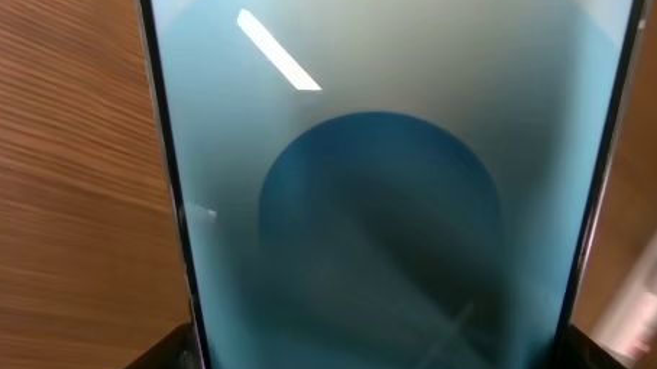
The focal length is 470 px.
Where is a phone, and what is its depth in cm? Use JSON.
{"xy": [388, 58], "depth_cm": 6.8}
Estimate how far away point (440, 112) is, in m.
0.07
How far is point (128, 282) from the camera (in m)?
0.23
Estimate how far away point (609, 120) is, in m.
0.07
